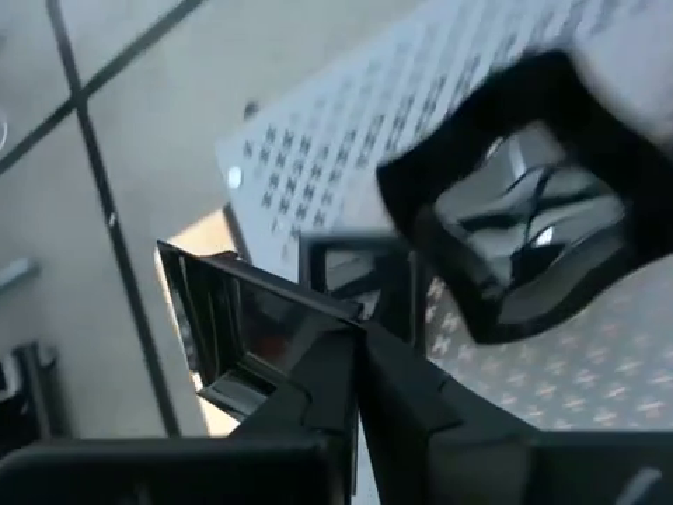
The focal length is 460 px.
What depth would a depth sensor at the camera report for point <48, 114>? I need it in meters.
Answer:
1.77 m
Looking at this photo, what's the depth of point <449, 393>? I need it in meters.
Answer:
0.07 m
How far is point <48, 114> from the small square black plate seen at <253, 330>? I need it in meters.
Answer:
2.09 m
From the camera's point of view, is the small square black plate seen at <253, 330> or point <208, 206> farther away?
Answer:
point <208, 206>
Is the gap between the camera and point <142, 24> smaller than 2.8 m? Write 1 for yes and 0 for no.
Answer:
1
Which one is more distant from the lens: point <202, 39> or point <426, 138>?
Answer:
point <202, 39>
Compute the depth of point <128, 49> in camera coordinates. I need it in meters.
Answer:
1.58 m
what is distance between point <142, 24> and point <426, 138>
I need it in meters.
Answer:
1.77 m
